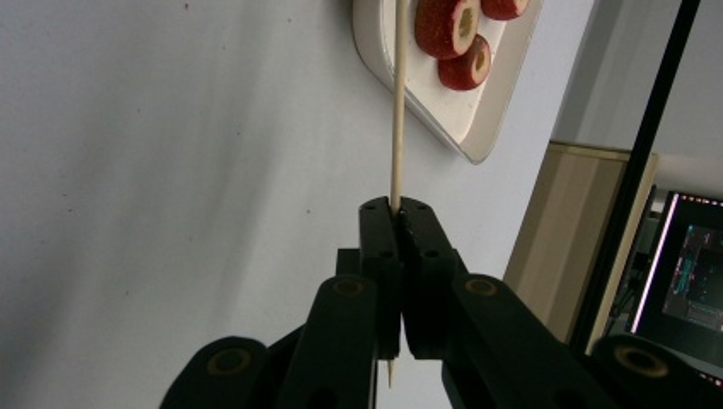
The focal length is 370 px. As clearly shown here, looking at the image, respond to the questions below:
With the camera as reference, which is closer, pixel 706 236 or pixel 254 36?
pixel 254 36

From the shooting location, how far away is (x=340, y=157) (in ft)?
0.503

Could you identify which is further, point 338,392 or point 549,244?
point 549,244

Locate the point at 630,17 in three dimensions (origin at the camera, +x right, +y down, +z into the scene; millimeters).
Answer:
(970, -672, 1326)

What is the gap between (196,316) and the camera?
0.117 metres

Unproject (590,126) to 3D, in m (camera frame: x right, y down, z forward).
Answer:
(0.842, -0.283, 1.350)

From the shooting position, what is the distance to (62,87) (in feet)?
0.251

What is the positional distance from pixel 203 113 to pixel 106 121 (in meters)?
0.024

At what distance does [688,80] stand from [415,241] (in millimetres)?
1596

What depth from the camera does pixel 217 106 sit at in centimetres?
10.5

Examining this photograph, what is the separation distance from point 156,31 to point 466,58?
140 millimetres

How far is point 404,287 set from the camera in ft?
0.274

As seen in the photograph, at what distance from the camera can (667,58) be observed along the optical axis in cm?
98.9

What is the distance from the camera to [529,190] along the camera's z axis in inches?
16.94

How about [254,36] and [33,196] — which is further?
[254,36]

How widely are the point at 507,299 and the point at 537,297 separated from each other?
1355 mm

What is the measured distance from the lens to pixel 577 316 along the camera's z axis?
3.890 feet

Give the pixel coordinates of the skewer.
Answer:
(396, 103)
